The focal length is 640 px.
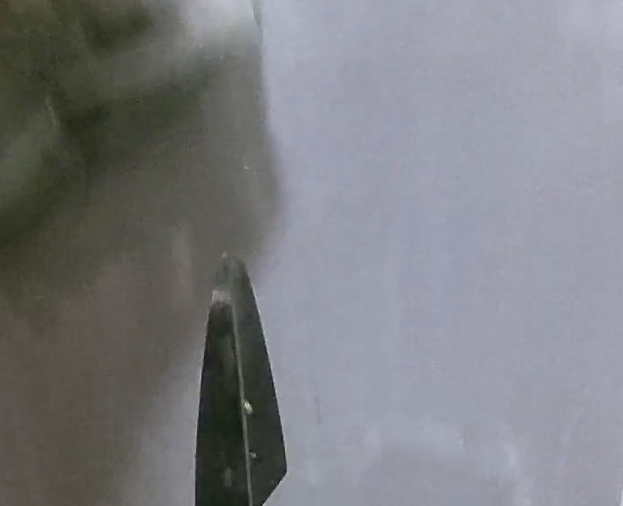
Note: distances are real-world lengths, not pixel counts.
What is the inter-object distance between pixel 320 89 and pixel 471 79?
5.5cm

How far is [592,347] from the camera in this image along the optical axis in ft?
0.63

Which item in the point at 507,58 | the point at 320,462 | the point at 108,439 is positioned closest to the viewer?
the point at 507,58

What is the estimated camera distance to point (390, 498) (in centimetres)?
22.7

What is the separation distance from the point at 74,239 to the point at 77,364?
0.203ft

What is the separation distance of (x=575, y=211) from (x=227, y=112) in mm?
133

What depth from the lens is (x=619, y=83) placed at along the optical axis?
0.18 meters

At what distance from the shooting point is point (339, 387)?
23.5cm

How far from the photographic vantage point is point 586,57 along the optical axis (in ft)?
0.62

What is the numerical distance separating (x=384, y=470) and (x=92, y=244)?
0.17m

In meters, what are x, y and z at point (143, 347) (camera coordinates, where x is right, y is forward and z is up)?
(-0.074, 0.279, -0.041)

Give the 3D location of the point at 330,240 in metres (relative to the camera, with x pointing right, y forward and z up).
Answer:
(0.007, 0.234, 0.004)

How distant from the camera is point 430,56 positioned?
0.21 metres

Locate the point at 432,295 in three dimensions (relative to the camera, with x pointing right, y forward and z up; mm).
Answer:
(41, 217, -13)

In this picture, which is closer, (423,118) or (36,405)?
(423,118)

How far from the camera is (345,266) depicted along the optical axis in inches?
9.11

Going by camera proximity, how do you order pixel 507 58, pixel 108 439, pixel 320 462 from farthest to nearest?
pixel 108 439 → pixel 320 462 → pixel 507 58

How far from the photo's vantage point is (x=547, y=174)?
0.649ft

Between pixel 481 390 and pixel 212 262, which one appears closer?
pixel 481 390

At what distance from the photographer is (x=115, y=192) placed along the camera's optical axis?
0.28 m

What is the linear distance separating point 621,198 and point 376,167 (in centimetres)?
8.3

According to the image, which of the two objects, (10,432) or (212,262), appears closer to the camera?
(212,262)

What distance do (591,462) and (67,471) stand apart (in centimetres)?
25.7
